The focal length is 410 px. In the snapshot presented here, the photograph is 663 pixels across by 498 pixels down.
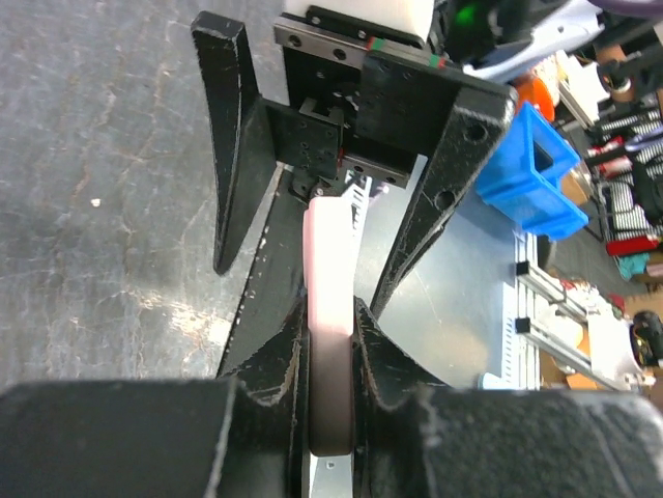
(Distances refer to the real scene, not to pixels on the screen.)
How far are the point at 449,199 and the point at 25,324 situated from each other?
306 millimetres

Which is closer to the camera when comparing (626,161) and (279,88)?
(279,88)

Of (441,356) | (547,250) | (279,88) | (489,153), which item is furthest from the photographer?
(547,250)

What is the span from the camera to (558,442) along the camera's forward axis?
30 millimetres

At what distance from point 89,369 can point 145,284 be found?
0.08 metres

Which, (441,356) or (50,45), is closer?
(50,45)

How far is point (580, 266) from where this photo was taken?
308.1 centimetres

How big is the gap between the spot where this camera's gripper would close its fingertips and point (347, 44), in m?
0.10

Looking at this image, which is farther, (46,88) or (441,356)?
(441,356)

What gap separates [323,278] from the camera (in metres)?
0.11

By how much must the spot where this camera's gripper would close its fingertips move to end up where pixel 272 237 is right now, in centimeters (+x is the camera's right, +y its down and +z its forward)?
(-6.8, -3.3, 29.1)

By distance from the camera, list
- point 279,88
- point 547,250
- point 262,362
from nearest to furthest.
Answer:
point 262,362 → point 279,88 → point 547,250

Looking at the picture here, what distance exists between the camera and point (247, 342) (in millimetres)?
394

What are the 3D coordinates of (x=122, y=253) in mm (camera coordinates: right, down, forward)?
(-183, 3, 343)

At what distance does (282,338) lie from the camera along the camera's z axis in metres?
0.10

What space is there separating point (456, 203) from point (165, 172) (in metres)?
0.30

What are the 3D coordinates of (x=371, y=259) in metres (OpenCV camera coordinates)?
(0.044, 0.012, 0.529)

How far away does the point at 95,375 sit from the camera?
1.016 ft

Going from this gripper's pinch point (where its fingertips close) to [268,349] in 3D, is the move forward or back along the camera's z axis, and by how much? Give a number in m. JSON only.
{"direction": "back", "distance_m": 0.056}

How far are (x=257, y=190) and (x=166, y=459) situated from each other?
20.9cm

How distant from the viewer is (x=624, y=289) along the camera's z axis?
363.7 centimetres

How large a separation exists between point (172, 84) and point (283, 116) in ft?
0.86

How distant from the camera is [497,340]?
2.208 feet

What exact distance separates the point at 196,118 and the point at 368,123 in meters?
0.29

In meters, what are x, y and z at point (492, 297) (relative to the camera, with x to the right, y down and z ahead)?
(0.265, 0.080, 0.693)

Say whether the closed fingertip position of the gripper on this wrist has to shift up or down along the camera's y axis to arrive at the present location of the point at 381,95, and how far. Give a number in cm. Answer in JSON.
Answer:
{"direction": "up", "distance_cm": 8.3}

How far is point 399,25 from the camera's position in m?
0.16
